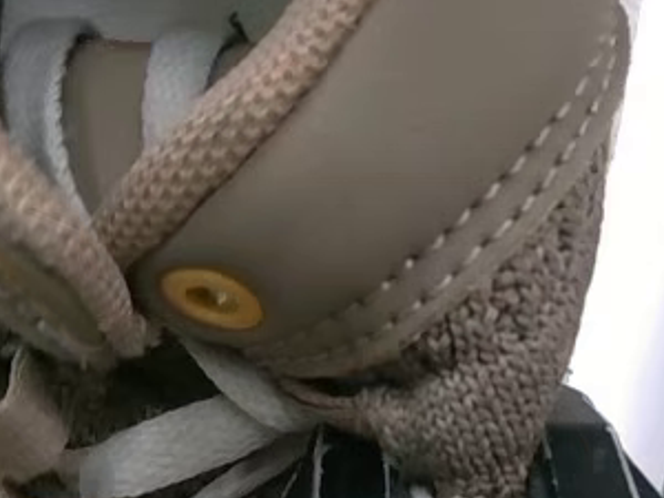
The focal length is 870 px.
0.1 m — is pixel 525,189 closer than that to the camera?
Yes.
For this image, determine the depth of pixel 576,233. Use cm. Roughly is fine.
Around 7 cm.
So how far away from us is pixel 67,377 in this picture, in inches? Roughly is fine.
Around 3 in.
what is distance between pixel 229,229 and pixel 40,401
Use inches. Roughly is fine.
Around 1 in.
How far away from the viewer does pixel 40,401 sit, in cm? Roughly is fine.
Around 8 cm.
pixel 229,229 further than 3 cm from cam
Yes.
